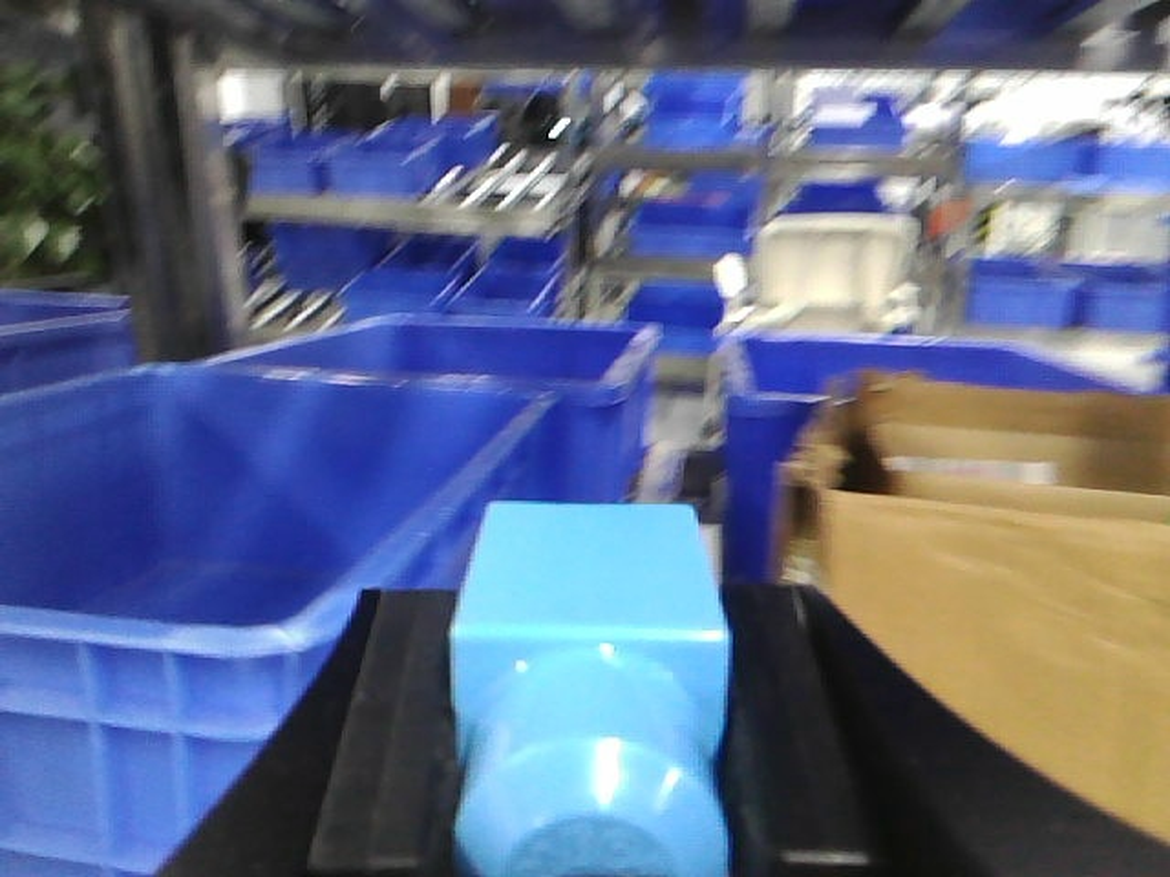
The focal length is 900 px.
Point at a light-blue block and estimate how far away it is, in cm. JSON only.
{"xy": [589, 587], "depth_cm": 10.1}
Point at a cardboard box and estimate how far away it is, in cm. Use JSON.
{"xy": [1004, 587], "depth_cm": 33.3}
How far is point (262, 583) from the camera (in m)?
0.678
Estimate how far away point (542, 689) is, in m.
0.090
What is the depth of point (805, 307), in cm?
234.5
